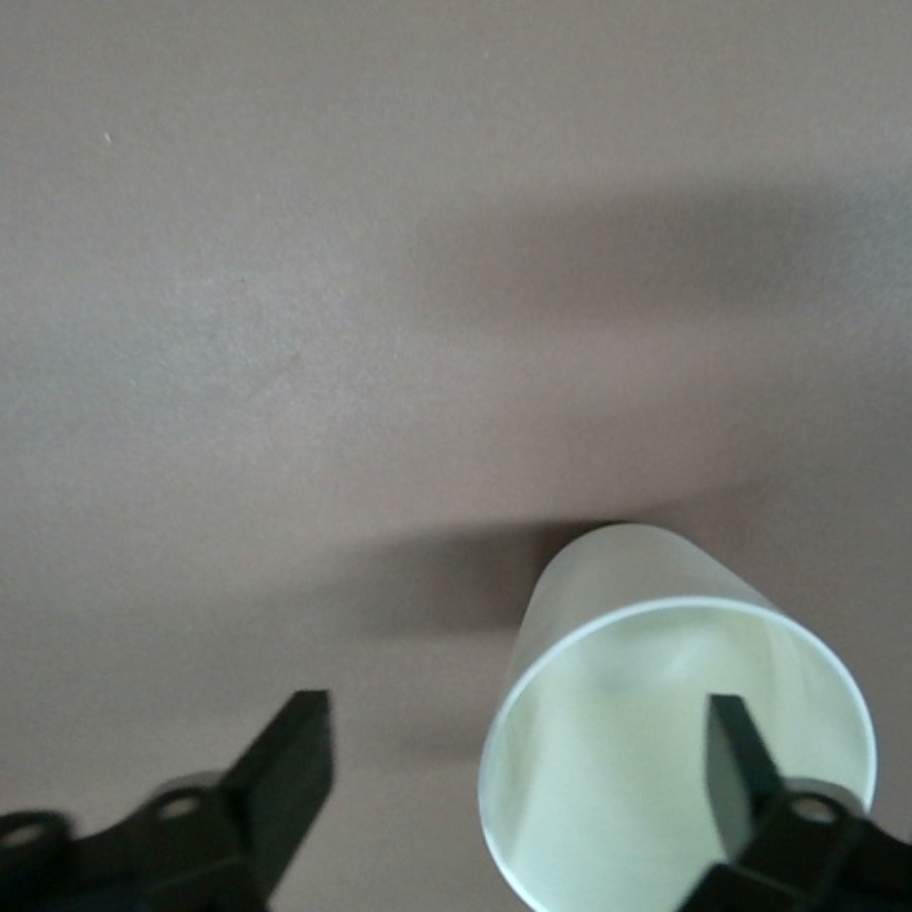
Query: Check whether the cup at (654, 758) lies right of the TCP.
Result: Yes.
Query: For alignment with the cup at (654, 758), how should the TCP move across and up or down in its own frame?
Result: 34 mm to the right; 20 mm down.
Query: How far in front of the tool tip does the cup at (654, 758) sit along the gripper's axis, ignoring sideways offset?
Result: About 32 mm.
